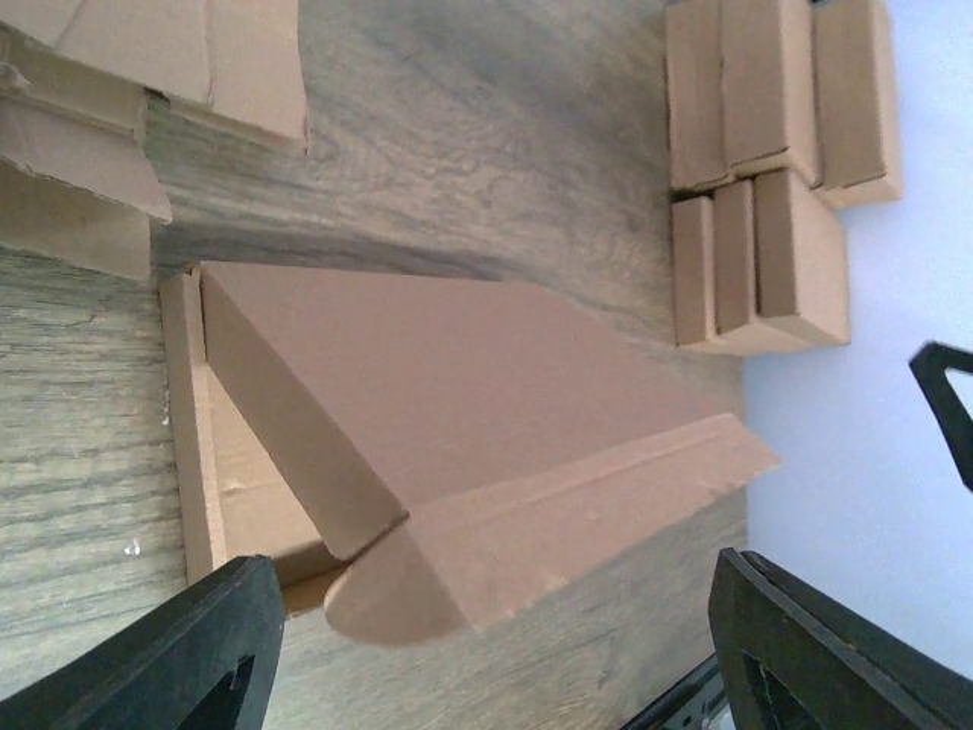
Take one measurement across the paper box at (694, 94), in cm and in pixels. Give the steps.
True size ≈ 5.0 cm
Edges: (667, 96), (722, 94)
Size in the image = √((722 − 667)² + (96 − 94)²) = 55 px
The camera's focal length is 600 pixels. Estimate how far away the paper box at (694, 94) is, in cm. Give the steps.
Distance from the camera = focal length × true size ÷ size in the image = 600 × 5.0 ÷ 55 = 54.5 cm
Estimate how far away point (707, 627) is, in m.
0.583
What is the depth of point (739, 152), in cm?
52.6
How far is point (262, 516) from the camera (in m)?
0.250
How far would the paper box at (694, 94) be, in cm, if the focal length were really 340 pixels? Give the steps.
Distance from the camera = focal length × true size ÷ size in the image = 340 × 5.0 ÷ 55 = 30.9 cm
